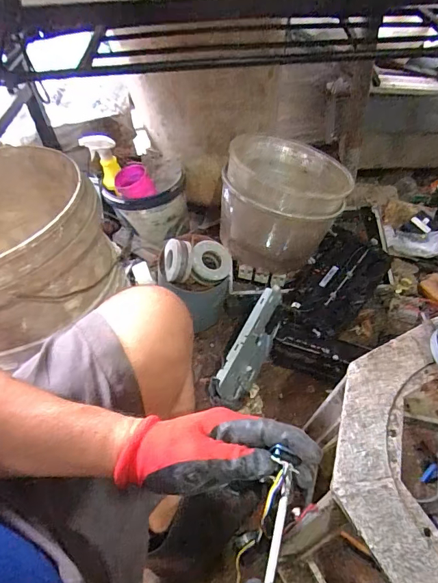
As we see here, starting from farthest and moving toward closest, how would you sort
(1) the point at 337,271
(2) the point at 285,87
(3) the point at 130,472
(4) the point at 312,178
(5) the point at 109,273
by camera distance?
(2) the point at 285,87 > (4) the point at 312,178 > (1) the point at 337,271 > (5) the point at 109,273 > (3) the point at 130,472

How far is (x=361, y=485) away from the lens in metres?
0.425

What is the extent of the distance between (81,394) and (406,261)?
0.983 metres

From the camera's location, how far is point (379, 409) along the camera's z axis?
0.479 metres

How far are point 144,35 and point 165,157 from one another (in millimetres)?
350

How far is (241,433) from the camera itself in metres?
0.342

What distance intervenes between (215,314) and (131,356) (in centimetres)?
55.9

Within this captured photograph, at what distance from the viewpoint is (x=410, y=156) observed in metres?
1.334

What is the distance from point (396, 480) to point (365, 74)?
1.159 metres

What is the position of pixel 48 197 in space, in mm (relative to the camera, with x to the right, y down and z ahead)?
(-289, -161, 713)

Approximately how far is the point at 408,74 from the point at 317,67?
0.993 feet

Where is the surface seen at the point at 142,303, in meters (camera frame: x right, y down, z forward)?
(-0.092, 0.015, 0.501)

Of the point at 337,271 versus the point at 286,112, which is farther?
the point at 286,112

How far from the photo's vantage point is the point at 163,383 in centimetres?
48.6

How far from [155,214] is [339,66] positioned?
72.3 centimetres

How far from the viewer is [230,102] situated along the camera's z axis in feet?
3.359

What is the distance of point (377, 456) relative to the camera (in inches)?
17.39

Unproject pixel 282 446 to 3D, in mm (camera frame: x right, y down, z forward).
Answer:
(54, 130, 331)

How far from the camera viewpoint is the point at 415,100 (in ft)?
4.120

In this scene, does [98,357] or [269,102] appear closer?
[98,357]

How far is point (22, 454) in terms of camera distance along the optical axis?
34.7 centimetres

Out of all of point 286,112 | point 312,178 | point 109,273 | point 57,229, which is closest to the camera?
point 57,229

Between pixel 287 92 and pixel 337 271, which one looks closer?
pixel 337 271
